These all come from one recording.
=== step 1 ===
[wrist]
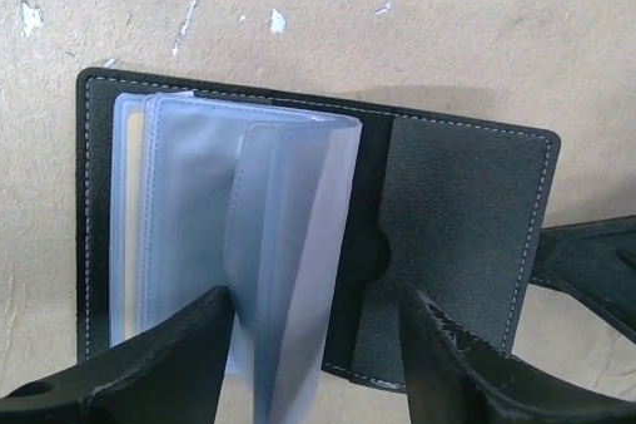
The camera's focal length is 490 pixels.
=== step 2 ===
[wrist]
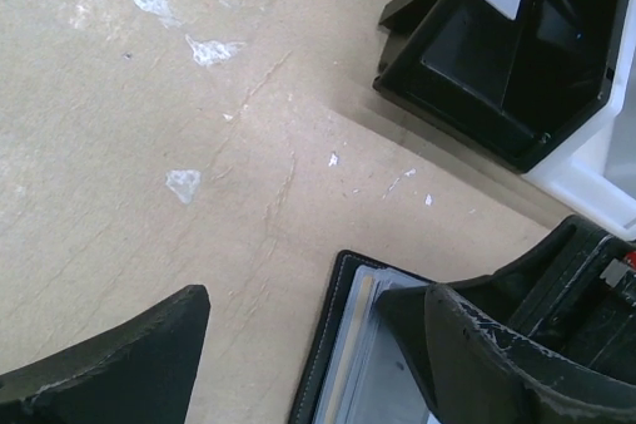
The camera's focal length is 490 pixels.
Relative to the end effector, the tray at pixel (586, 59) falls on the right.
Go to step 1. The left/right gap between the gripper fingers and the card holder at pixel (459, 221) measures 4.7 cm to the right.
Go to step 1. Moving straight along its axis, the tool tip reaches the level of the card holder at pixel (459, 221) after 2.5 cm.
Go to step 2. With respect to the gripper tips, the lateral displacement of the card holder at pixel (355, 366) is 1.6 cm to the right.
